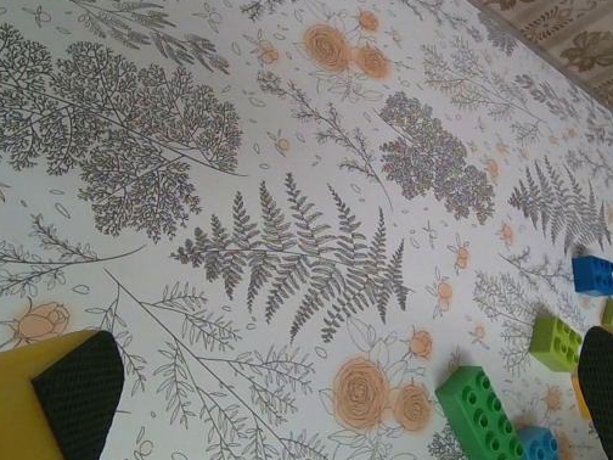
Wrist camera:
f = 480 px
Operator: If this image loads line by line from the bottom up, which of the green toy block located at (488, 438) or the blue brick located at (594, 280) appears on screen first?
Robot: The green toy block.
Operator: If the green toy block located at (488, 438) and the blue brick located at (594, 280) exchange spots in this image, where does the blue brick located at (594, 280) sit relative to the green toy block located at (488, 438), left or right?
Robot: Left.
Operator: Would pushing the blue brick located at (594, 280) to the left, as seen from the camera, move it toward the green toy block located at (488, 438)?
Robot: Yes.
